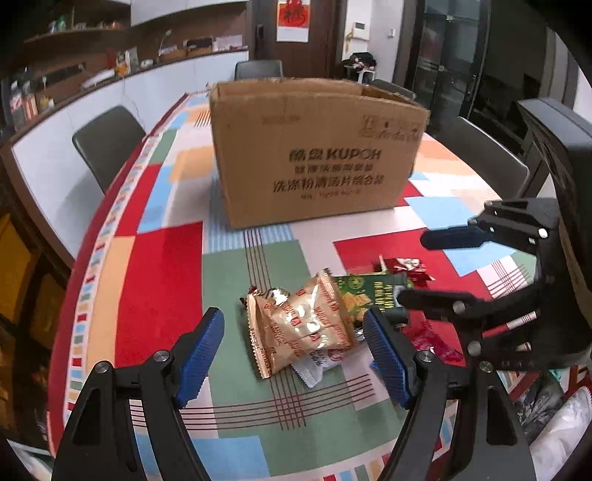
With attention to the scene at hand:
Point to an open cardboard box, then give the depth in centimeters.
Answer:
(315, 148), 20.0 centimeters

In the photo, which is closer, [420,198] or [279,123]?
[279,123]

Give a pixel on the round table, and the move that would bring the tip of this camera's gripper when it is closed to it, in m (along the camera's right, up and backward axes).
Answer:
(155, 259), offset (-0.159, 0.026, -0.099)

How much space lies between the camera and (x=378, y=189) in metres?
0.261

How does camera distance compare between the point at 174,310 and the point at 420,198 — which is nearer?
the point at 174,310

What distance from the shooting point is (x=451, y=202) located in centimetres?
33.5

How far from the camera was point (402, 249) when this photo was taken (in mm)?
257

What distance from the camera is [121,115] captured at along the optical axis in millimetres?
604

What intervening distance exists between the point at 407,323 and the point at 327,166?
0.168m

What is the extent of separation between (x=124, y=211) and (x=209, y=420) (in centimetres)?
31.4

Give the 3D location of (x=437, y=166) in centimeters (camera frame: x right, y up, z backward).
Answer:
(33.9, 19.9, -42.9)

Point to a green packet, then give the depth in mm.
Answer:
(374,292), 187 mm

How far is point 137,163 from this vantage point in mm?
376

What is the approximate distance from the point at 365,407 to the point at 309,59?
277.5 cm

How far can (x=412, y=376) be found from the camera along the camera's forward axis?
6.2 cm

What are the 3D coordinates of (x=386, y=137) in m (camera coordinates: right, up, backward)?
(0.098, 0.120, -0.203)

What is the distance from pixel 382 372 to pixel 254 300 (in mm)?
117

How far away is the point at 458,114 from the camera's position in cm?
107.7

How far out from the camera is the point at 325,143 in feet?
0.647

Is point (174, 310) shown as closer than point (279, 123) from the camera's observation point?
No
